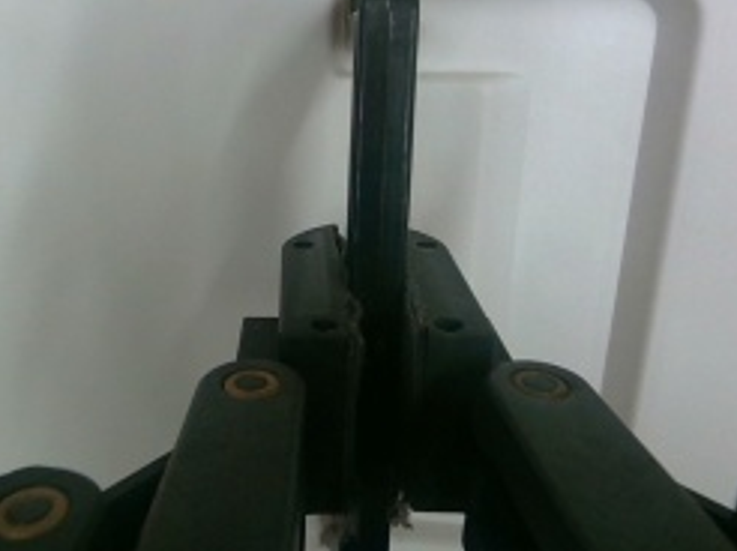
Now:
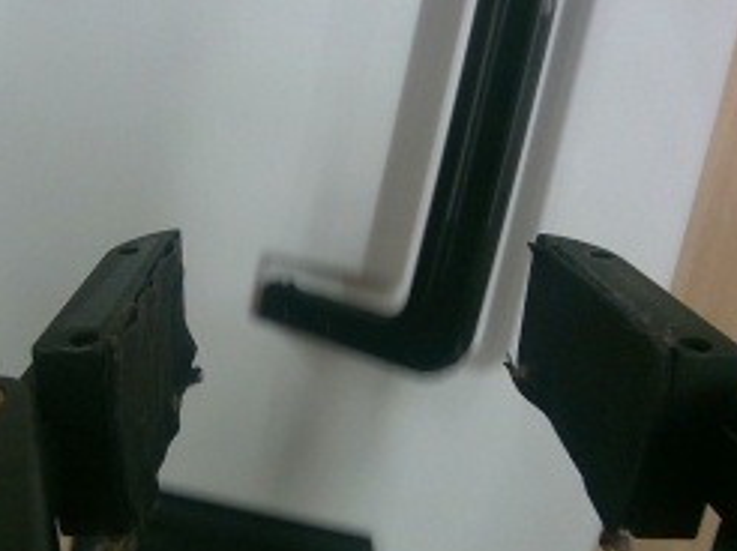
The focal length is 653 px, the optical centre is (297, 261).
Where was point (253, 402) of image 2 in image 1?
out of view
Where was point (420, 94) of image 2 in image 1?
out of view
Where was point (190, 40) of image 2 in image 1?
out of view
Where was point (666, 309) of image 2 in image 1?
on the gripper
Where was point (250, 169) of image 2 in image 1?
out of view
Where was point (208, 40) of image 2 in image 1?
out of view
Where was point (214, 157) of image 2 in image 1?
out of view
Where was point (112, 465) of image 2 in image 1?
on the gripper
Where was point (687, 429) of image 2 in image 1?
on the gripper
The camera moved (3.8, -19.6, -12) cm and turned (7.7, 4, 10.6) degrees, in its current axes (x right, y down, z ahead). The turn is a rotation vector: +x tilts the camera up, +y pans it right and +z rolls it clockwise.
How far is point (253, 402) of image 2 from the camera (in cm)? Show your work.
Match in image 1: out of view, so can't triangulate
Estimated depth ≈ 29.9 cm
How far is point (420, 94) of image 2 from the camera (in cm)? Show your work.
Match in image 1: out of view, so can't triangulate
Estimated depth ≈ 28.5 cm
